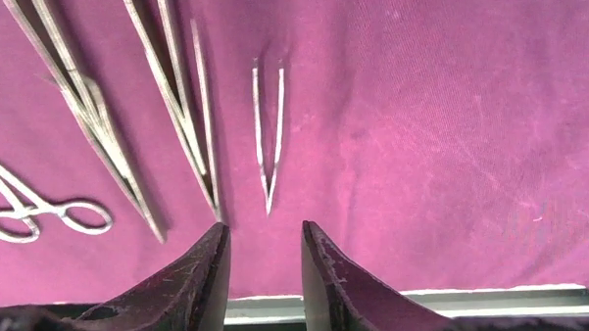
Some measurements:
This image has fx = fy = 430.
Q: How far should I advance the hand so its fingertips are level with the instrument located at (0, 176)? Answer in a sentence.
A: Along the gripper's pointing direction, the instrument located at (0, 176) lies ahead of the fingertips by 42 millimetres.
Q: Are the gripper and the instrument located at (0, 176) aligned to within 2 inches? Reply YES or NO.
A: NO
